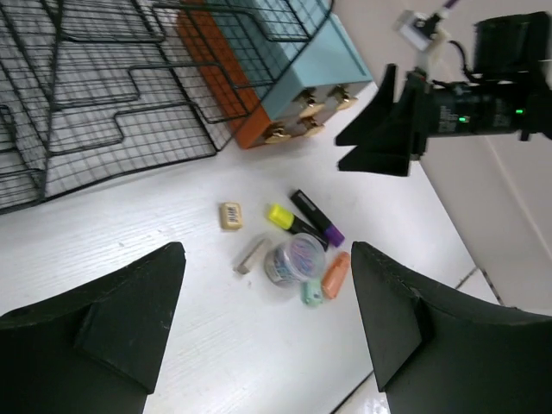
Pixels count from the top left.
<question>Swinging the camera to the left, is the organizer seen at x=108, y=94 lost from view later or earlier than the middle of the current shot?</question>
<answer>Later</answer>
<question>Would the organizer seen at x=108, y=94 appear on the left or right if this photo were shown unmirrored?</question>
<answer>Left</answer>
